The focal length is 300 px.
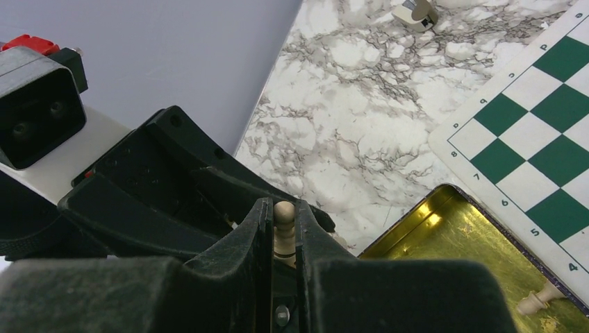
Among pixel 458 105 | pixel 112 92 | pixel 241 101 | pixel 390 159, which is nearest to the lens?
pixel 458 105

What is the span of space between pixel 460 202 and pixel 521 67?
0.160 meters

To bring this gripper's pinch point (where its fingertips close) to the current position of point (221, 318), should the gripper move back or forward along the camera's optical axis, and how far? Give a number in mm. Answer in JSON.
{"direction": "back", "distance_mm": 93}

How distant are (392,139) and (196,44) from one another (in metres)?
0.434

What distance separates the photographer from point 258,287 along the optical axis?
8.8 cm

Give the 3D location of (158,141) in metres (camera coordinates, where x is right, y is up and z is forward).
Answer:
(-0.082, 0.016, 0.179)

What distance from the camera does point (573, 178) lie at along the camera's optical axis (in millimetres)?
270

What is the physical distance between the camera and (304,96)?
564 millimetres

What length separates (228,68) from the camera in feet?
2.153

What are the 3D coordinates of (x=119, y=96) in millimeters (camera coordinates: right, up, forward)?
(-328, 134, 554)

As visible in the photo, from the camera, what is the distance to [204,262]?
74 millimetres

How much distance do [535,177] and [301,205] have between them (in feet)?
0.914

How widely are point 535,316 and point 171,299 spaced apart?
33.8cm

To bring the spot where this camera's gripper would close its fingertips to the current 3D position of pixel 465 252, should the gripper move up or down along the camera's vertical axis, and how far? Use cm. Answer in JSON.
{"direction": "down", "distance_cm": 6.9}

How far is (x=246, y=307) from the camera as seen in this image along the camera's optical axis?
0.069 metres

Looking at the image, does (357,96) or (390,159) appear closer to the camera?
(390,159)

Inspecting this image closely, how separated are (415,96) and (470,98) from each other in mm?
71

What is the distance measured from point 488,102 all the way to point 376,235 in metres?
0.205

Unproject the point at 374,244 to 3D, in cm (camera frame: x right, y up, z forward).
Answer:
(8.6, -8.4, 33.3)

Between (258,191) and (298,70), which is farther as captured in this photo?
(298,70)

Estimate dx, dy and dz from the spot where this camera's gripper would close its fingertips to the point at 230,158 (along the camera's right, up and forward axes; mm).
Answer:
(-35, 25, 38)

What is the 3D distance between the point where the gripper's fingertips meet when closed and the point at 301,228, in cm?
4.7

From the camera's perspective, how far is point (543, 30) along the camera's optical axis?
0.318 m

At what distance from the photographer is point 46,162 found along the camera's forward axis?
152mm

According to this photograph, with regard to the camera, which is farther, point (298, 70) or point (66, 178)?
point (298, 70)

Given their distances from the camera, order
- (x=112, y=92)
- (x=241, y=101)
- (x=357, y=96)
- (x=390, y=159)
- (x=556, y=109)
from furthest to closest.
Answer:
(x=241, y=101) > (x=112, y=92) > (x=357, y=96) > (x=390, y=159) > (x=556, y=109)

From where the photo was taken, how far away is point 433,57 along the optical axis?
399 millimetres
